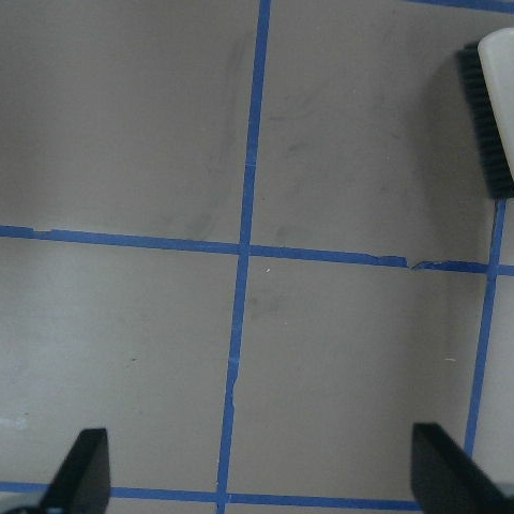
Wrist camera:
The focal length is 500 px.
left or right to line up w/ the brush handle at (502,50)? -> right
Would the hand remain short of the brush handle at (502,50) following a 600 mm forward move along its axis? True or false? -> false
